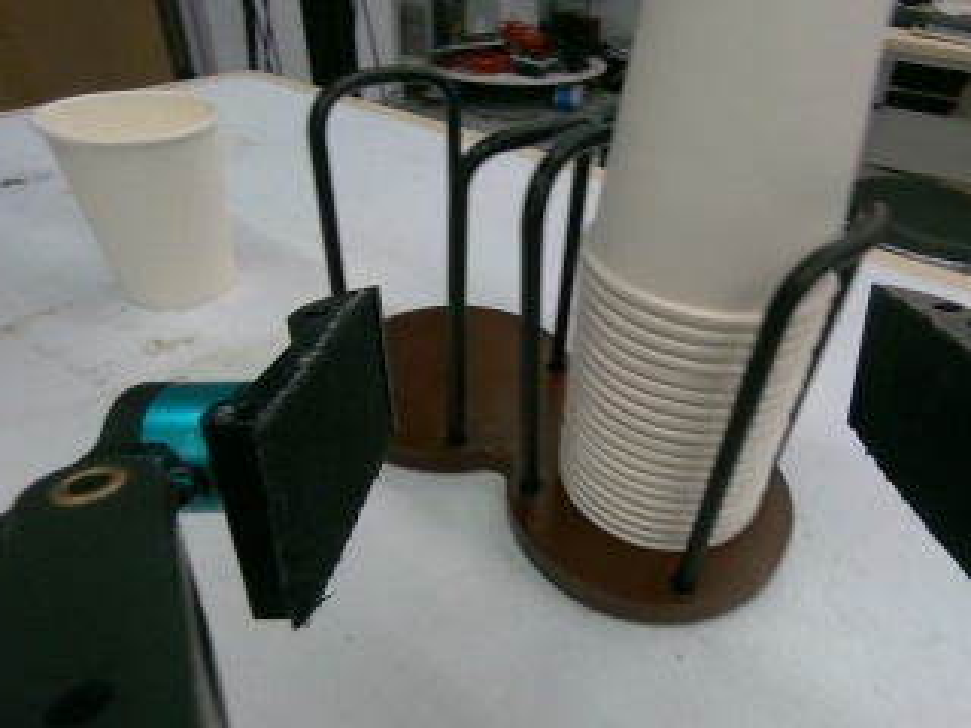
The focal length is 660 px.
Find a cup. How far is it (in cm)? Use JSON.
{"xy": [135, 186], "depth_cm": 29.0}
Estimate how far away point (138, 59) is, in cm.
169.3
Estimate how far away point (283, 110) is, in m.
0.603
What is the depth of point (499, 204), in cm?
47.1
